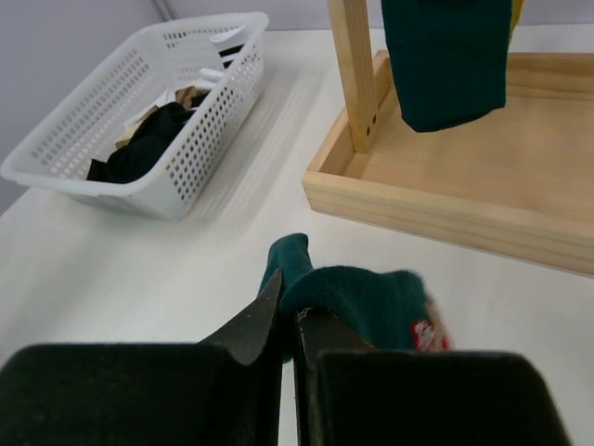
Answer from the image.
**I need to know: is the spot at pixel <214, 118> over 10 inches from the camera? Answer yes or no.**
yes

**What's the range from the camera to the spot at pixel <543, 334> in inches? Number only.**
11.0

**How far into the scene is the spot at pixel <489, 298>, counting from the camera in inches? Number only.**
12.0

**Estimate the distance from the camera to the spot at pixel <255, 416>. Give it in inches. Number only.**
2.2

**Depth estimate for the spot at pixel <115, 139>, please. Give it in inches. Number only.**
22.5

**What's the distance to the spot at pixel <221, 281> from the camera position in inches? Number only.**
15.3

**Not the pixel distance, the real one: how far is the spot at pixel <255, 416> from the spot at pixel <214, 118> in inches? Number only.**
17.0

